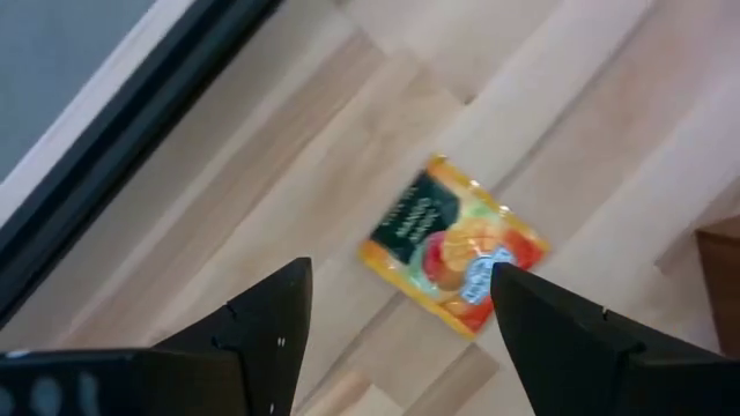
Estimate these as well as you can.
How far off is the orange-red tea sachet at (453, 245) from whoever took this picture, in cm?
=> 19.0 centimetres
Is the spot at (702, 188) at less than 10 centimetres from the camera?
=> no
camera to the spot at (435, 106) distance pls
Use cm.
=> 18.4 centimetres
Please tell me the depth of the spot at (319, 225) as seen from the camera. Use cm.
=> 18.8 centimetres
Calculate the distance from the orange-red tea sachet at (453, 245) to the spot at (435, 106). Use cm.
=> 7.0 centimetres
